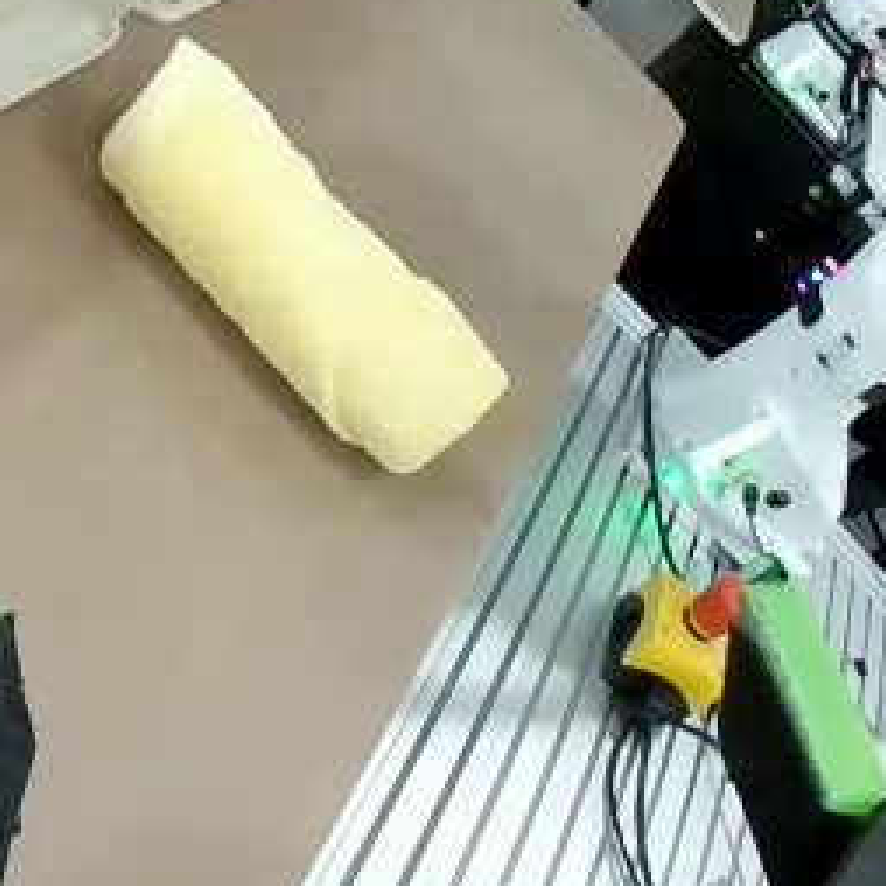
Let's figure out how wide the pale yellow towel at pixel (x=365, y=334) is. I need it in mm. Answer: 70 mm
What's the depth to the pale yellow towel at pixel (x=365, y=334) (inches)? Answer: 22.1 in
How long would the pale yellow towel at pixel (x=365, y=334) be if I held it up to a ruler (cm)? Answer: 20.7 cm
